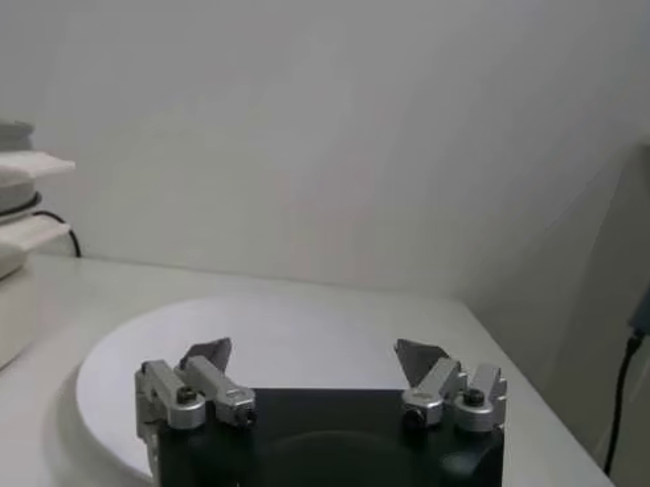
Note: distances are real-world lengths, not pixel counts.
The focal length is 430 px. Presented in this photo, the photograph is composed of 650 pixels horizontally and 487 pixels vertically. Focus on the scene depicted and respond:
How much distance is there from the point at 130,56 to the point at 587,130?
0.671m

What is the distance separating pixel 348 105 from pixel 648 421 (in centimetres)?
62.8

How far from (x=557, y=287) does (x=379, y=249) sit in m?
0.295

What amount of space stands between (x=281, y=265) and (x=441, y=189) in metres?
0.273

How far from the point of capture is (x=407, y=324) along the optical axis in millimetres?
592

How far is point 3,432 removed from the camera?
31.2 cm

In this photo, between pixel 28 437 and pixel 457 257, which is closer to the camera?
pixel 28 437

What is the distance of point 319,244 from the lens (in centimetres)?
68.7

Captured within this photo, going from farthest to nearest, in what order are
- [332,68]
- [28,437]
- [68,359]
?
[332,68], [68,359], [28,437]

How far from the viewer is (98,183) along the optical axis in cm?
65.5

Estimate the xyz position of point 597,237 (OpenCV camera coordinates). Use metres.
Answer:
(0.419, -0.009, 0.696)

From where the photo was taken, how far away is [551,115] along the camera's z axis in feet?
2.110

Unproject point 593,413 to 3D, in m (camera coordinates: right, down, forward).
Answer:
(0.467, 0.297, 0.784)

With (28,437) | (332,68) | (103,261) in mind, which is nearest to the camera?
(28,437)

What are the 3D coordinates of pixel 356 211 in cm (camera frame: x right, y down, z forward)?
(4.7, -5.0, 67.4)

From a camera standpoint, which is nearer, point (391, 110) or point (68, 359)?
point (68, 359)

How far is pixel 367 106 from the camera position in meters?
0.632

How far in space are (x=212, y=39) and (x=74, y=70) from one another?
21.5cm

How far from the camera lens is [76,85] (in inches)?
24.48

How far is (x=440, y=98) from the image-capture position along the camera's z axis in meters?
0.632

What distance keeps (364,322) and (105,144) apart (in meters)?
0.470

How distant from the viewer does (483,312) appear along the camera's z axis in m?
0.728
